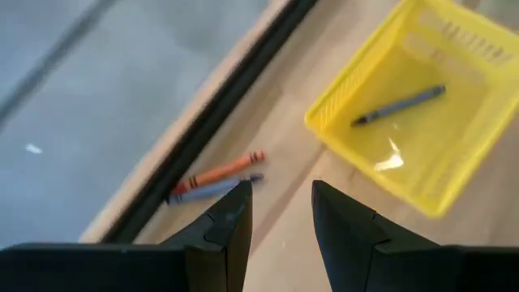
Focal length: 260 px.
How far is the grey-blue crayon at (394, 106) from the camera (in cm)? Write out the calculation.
Physical size ~ 9.0 cm
Edge pixels: (352, 123), (444, 88)
Apparent size = sqrt((444 - 352)**2 + (123 - 88)**2) = 98 px
Distance = focal length * physical size / apparent size = 260 * 9.0 / 98 = 23.9 cm
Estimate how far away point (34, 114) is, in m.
1.086
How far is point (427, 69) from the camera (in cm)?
25.0
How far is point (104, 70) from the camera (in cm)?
109.1
